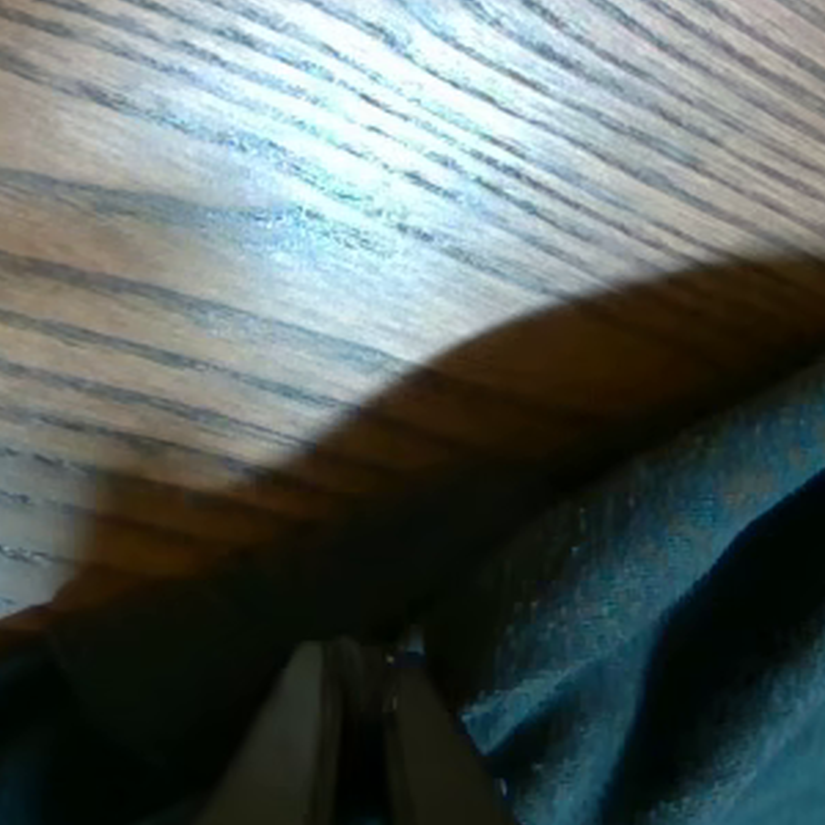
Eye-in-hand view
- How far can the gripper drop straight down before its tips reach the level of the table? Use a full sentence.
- The tool tip's height over the table is 4.8 cm.
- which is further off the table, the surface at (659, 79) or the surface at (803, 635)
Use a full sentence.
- Of the surface at (659, 79) and the surface at (803, 635), the surface at (803, 635) is higher.
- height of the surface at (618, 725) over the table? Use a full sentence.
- The surface at (618, 725) is 1.7 cm above the table.
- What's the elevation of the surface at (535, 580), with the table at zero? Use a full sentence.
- Relative to the table, the height of the surface at (535, 580) is 2.4 cm.
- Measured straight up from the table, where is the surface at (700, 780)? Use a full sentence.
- Measured up from the table, the surface at (700, 780) is at 2.4 cm.
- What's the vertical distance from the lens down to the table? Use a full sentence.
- The camera is 12.5 cm above the table.
